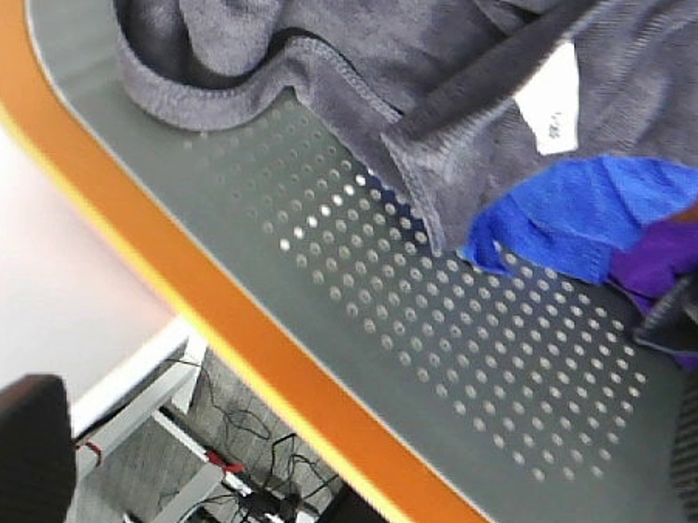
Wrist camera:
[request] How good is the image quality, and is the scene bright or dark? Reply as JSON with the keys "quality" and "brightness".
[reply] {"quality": "slightly soft and grainy", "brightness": "bright"}
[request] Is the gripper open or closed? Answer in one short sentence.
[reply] It can't be told from this photo, since at most dark parts at the edges are visible.
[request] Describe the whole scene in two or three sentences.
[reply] The camera looks down into a grey container with a perforated base and an orange rim, with several pieces of fabric along its upper and right sides. Beyond the rim are a white surface, a pale frame and some tangled cables on a grey floor.
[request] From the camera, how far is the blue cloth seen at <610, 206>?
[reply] 32.5 centimeters.
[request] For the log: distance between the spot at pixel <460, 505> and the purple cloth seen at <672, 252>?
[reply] 16.2 centimeters.
